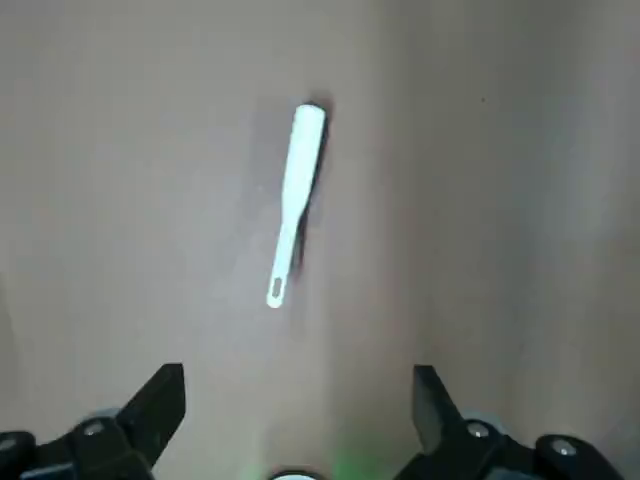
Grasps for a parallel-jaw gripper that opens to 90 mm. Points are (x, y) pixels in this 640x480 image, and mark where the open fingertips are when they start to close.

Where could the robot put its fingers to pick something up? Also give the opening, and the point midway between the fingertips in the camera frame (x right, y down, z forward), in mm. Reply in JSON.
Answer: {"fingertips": [[276, 201], [312, 208]], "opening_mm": 54, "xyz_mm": [-40, -59, 567]}

